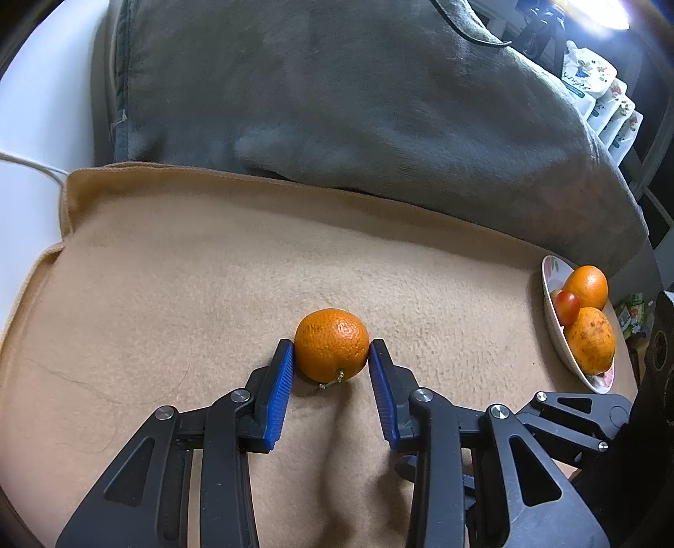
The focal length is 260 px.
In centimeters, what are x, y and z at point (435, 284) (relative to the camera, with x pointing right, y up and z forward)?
(7.7, -0.3, 18.3)

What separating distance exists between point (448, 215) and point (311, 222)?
12.4 cm

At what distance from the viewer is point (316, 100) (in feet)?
0.461

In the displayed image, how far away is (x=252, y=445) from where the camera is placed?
0.065 meters

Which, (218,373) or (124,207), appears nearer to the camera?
(218,373)

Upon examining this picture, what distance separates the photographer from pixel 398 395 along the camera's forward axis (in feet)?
0.260

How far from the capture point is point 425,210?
0.679ft

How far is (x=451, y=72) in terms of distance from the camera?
11.6 cm

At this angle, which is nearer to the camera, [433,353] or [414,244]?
[433,353]

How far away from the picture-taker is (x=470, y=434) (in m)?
0.063

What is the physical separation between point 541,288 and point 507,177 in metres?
0.145

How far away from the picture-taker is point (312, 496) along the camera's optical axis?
0.089m

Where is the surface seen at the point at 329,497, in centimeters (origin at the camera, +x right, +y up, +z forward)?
(-0.1, -10.2, 9.0)

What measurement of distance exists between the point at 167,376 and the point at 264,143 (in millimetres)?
164

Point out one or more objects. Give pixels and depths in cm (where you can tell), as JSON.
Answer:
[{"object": "grey cushion", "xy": [358, 93], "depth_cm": 13.3}, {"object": "orange mandarin", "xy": [332, 345], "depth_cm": 10.8}, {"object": "white floral plate", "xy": [556, 333]}, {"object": "small red fruit", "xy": [567, 307]}, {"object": "tan blanket", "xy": [190, 274], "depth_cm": 13.9}]

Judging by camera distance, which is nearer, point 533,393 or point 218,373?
point 218,373

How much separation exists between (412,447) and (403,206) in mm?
181

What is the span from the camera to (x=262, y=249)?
0.533 feet
